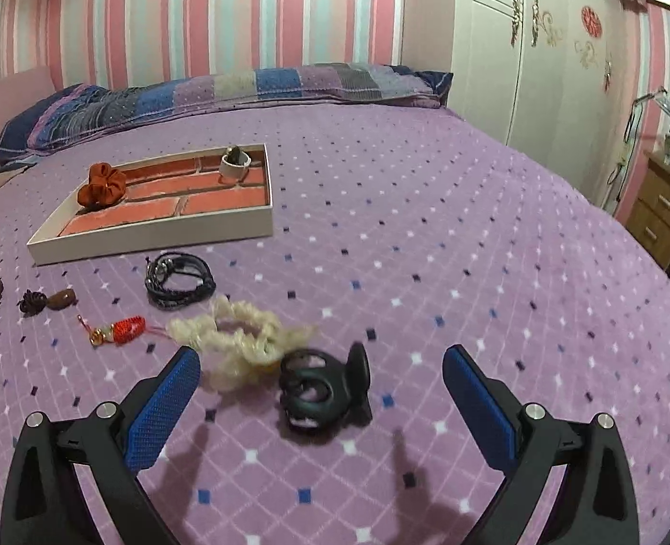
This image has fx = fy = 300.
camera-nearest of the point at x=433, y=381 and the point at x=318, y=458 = The point at x=318, y=458
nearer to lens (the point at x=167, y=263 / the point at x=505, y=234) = The point at x=167, y=263
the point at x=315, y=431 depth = 14.6 cm
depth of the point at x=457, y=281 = 24.8 cm
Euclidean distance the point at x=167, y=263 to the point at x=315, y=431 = 19.8 cm
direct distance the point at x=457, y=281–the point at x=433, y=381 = 10.8 cm
